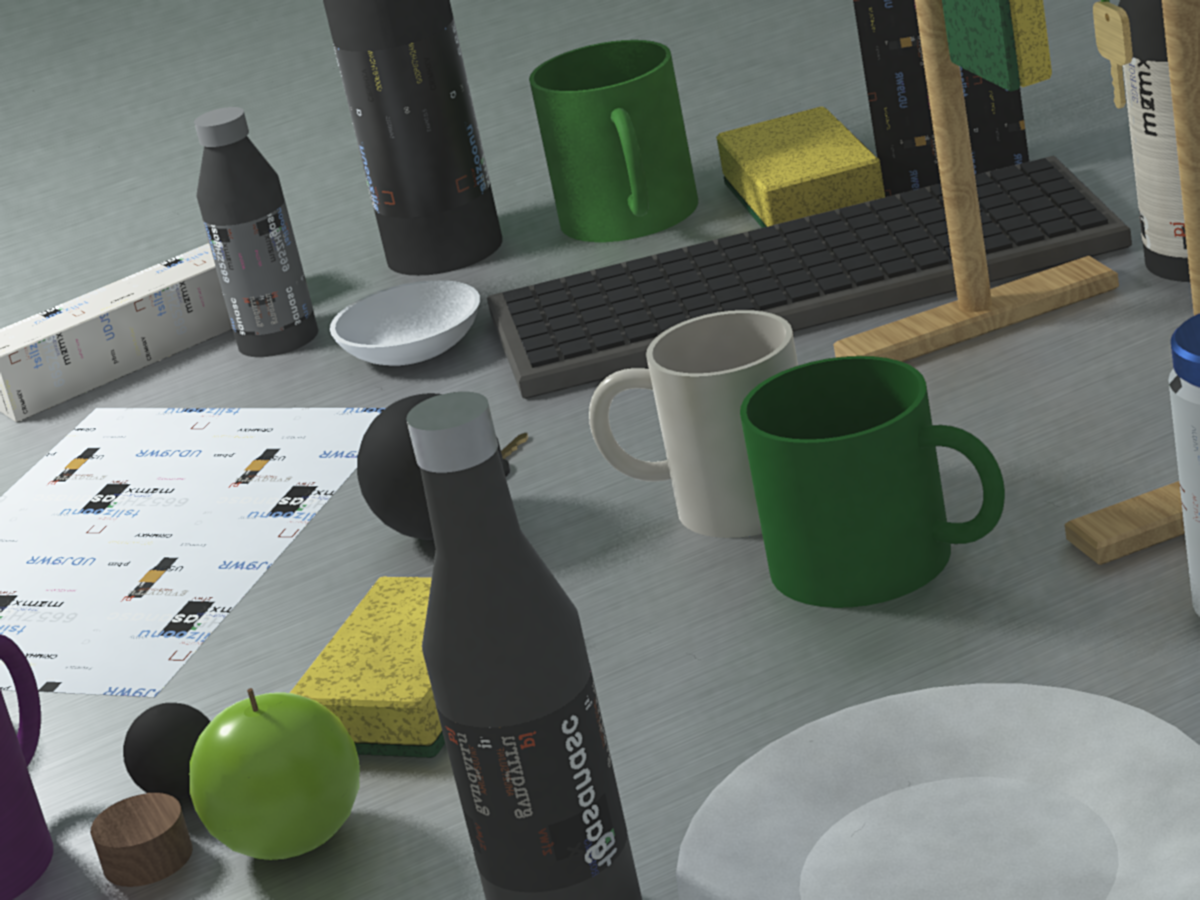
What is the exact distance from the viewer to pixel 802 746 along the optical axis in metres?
1.129

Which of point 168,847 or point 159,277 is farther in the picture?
point 159,277

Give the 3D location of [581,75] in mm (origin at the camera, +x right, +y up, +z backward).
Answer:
(-12, 240, -1744)

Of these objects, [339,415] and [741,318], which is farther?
[339,415]

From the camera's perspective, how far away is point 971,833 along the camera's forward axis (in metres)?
1.075

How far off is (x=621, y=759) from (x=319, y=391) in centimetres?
47.5

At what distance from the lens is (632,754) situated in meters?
1.180

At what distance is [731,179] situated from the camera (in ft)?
5.674

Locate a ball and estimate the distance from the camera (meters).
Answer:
[163,748], 1.192 meters

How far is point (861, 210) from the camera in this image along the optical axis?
163.0 cm

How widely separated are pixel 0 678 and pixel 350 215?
57.3 centimetres

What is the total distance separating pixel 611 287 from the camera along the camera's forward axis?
5.243 feet

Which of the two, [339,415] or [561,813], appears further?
[339,415]

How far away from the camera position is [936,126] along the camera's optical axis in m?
1.441

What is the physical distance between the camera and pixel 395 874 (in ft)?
3.716

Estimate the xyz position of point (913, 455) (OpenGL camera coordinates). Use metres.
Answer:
(0.142, -0.002, -1.234)

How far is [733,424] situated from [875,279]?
264 millimetres

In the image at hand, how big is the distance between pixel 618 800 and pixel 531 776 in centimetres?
5.0
